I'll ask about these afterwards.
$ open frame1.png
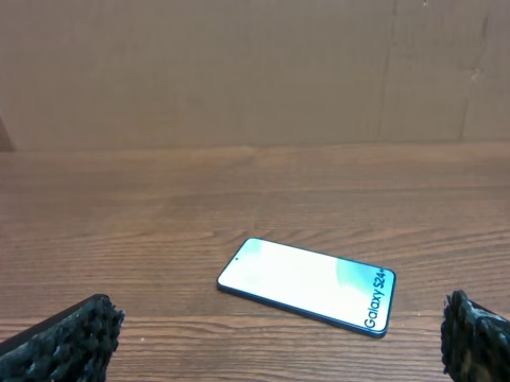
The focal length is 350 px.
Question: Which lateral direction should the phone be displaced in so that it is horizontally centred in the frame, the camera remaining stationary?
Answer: left

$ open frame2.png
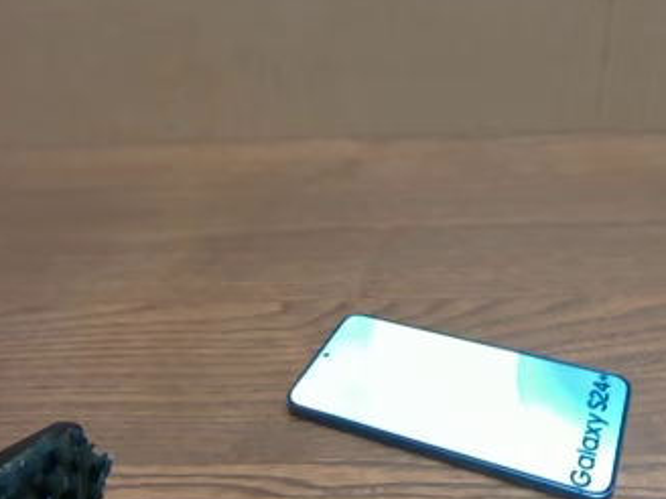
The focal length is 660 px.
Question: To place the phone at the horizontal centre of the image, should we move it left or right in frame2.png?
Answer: left

